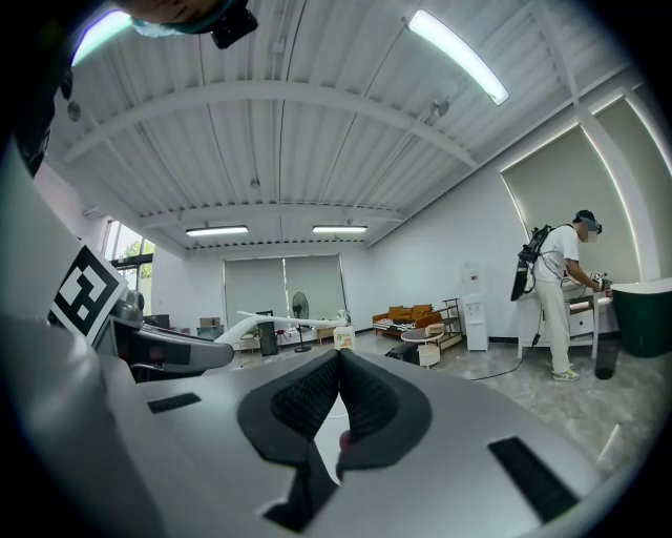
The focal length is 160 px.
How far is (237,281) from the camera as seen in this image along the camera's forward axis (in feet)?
13.715

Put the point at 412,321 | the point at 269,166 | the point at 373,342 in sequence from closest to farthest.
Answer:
1. the point at 269,166
2. the point at 412,321
3. the point at 373,342

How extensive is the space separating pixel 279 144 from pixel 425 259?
3.446 meters

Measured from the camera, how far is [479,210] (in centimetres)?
211.5

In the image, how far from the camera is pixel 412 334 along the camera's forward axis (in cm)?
223.9

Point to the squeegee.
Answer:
(258,321)

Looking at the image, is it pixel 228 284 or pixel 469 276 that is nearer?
pixel 469 276

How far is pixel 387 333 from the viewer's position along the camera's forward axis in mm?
4062

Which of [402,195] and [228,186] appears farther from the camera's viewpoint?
[402,195]

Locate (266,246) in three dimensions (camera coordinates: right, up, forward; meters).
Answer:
(-2.223, 0.741, 4.559)

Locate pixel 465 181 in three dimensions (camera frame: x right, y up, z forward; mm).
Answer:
(2332, 1650, 2234)

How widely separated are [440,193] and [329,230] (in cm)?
239.4

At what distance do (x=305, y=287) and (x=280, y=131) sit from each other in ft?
13.303

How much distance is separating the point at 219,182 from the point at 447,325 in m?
4.467

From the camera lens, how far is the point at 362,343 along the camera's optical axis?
385.4cm

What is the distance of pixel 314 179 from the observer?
2.312m

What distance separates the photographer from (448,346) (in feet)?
7.479

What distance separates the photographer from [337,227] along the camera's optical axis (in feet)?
11.024
